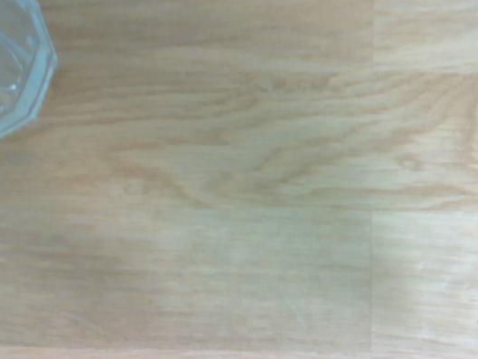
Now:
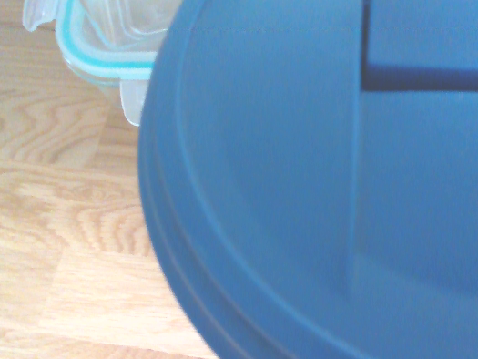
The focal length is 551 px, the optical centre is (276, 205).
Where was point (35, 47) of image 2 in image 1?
out of view
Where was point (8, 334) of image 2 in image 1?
[334, 82]
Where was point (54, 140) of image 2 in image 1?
out of view
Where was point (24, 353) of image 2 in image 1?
[365, 105]
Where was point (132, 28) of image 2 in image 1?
out of view
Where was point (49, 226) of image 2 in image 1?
out of view
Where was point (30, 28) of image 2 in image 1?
out of view
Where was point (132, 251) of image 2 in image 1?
out of view
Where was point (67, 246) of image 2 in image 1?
out of view
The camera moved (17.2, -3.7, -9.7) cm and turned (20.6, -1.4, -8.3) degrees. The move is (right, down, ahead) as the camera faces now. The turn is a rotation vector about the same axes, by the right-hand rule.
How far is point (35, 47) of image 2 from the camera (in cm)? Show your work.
Match in image 1: out of view, so can't triangulate
Depth ≈ 37.8 cm
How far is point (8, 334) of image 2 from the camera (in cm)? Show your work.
Match in image 1: (334, 82)
Lens distortion: small
Without the rotation = (334, 82) rotated by (-20.6, 1.4, 8.3) degrees = (350, 292)
Shift in x = 350 − 8 = 342 px
Pixels from centre = 350 − 276 = 74 px
Depth = (focal length × move right − pixels from centre × move ahead) ÷ shift = (551 × 17.2 − 74 × (-9.7)) ÷ 342 = (9477.2 − (-717.8)) ÷ 342 = 10195 ÷ 342 = 29.8 cm
